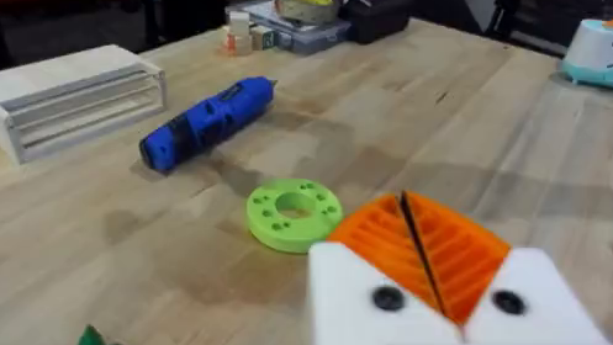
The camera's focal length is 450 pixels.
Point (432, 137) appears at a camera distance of 576 mm.
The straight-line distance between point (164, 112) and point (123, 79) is 61 mm.
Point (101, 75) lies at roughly 511 mm from the camera.
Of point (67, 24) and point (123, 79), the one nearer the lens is point (123, 79).
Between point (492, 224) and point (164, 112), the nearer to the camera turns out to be point (492, 224).
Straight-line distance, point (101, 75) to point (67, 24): 3059 mm.
